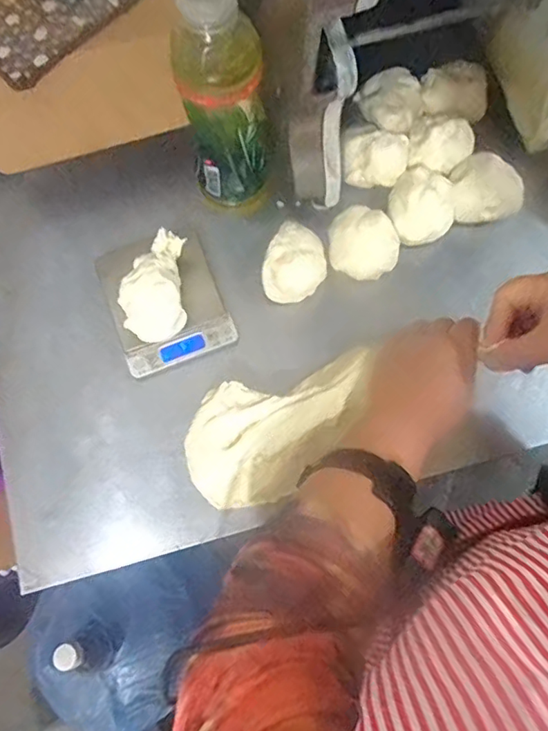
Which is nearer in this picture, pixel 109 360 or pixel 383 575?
pixel 383 575

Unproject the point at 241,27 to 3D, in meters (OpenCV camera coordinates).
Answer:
(-0.022, -0.238, 0.398)

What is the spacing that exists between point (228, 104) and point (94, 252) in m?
0.219

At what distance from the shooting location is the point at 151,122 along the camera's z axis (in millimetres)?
533

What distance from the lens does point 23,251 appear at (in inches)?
22.07

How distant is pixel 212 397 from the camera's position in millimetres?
483

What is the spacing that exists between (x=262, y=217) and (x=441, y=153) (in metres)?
0.185

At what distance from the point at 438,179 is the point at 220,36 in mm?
244

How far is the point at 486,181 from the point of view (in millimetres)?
525

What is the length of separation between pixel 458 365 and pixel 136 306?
275 millimetres

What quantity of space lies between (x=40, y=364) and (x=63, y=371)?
0.074 ft

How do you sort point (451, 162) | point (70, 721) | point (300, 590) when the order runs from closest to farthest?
point (300, 590)
point (451, 162)
point (70, 721)

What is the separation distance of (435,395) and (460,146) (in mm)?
274

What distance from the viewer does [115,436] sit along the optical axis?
0.511 meters

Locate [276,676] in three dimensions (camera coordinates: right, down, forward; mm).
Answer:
(1, 143, 251)

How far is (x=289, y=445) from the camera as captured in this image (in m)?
0.460

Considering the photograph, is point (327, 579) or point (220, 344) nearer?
point (327, 579)

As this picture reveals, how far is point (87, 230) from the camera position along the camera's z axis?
570 millimetres

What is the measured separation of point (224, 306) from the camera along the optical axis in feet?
1.738

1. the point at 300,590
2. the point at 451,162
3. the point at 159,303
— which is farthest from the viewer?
the point at 451,162

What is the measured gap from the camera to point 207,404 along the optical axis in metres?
0.481

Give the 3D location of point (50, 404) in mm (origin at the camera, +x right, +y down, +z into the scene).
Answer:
(-203, 36, 511)

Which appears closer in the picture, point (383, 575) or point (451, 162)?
point (383, 575)
